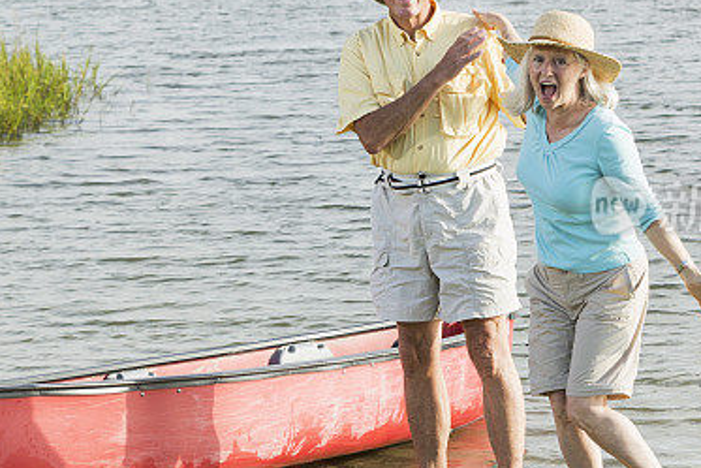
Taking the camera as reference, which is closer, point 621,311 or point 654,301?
point 621,311

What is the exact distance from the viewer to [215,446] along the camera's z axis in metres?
7.48

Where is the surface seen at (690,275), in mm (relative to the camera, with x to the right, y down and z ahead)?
(1216, 147, 5509)

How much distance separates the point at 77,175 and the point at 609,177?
14.7 meters

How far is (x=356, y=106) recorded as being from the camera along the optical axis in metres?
6.36

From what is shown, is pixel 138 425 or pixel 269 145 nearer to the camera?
pixel 138 425

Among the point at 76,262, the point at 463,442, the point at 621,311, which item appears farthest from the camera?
the point at 76,262

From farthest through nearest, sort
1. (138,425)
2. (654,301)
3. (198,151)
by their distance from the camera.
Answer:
1. (198,151)
2. (654,301)
3. (138,425)

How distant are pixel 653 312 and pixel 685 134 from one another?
30.0 ft

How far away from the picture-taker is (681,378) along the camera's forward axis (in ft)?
32.7

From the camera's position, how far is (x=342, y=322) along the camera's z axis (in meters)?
12.1

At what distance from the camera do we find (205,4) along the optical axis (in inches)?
1952

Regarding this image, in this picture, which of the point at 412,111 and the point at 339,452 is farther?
the point at 339,452

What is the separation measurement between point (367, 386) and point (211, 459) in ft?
3.62

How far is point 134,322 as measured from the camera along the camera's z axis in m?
12.2

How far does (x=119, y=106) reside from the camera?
2666 cm

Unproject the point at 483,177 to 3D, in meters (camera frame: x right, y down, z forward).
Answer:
(0.56, -0.24, 6.38)

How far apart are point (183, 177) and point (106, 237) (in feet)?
12.0

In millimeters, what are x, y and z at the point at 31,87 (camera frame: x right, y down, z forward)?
(-4917, -2257, 22995)

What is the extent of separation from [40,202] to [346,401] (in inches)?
413

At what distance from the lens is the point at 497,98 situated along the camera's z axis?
20.6 ft

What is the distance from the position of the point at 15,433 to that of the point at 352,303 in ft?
20.6

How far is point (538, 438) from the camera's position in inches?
349
